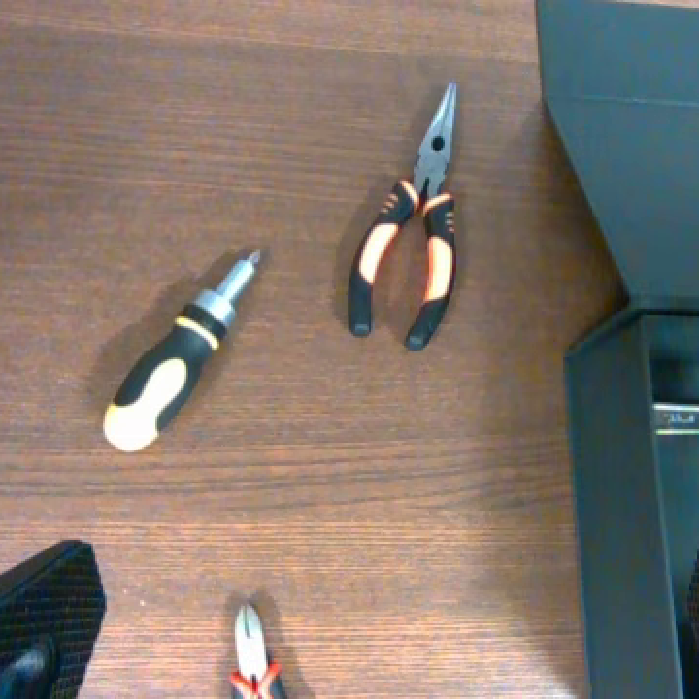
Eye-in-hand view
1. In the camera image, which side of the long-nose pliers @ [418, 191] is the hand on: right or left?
left
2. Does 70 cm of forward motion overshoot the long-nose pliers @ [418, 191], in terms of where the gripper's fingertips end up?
Yes.
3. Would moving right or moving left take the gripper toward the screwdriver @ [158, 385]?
left
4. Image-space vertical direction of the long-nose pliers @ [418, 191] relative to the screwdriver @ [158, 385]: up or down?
up
